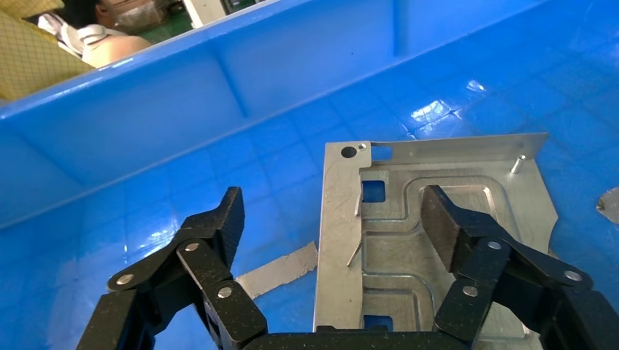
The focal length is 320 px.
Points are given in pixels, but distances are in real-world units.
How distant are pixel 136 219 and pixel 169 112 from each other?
0.312ft

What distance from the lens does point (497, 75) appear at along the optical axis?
0.938 ft

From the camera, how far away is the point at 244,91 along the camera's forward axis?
27.9 cm

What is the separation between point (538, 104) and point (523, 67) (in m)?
0.05

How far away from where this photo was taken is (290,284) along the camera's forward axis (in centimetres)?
20.7

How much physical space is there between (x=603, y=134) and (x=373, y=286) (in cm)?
20.7

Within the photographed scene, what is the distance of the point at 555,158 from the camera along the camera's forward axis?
22.5cm

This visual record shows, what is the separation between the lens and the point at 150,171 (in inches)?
11.76

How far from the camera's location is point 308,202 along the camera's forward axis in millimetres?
244

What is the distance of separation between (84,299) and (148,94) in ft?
0.53

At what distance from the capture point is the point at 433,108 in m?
0.28

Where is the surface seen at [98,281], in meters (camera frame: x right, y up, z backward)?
(-0.160, -0.078, -0.239)

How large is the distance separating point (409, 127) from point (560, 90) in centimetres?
12.8

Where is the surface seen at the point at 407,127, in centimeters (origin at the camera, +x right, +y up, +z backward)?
(8.2, 4.3, -26.8)

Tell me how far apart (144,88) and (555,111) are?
0.32 m

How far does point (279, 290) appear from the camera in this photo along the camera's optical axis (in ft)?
0.68

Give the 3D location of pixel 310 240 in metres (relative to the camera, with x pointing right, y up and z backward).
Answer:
(0.000, -0.043, -0.224)

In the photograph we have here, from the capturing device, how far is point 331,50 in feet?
0.92
